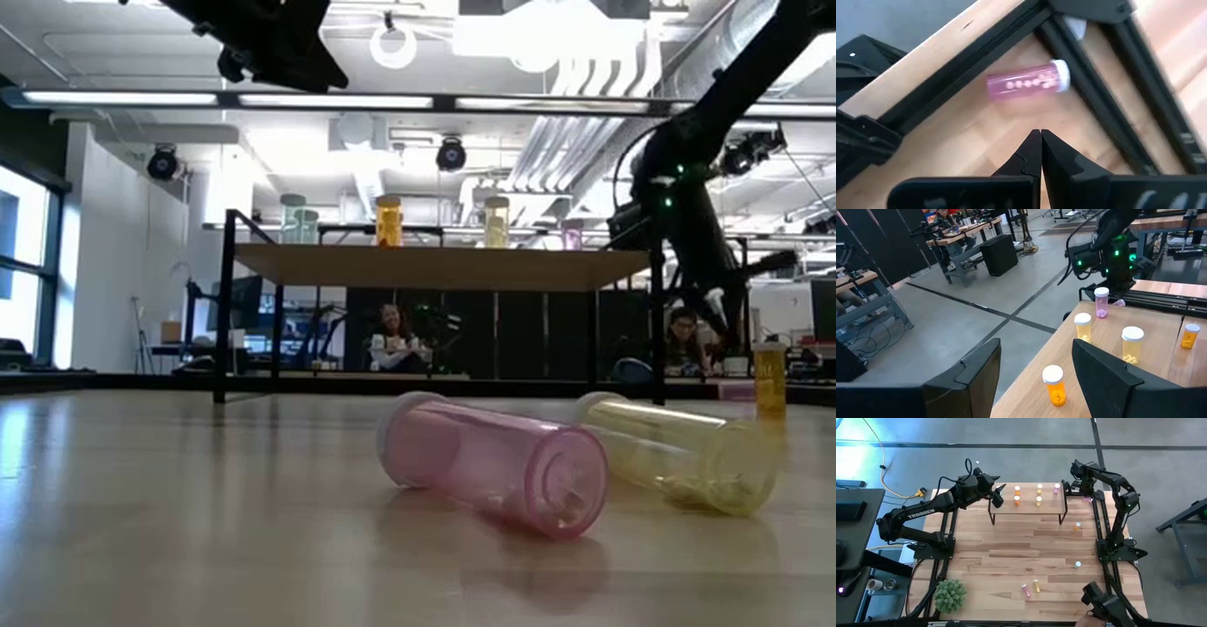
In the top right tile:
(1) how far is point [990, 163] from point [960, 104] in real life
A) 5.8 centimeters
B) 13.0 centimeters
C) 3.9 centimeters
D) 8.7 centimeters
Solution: A
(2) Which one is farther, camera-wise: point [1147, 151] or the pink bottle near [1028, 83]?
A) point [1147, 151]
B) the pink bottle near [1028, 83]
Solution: A
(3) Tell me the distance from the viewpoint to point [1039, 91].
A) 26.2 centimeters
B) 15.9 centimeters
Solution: B
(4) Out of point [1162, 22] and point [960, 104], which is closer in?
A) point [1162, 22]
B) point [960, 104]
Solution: B
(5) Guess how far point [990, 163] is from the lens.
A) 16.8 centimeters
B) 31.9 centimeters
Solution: A
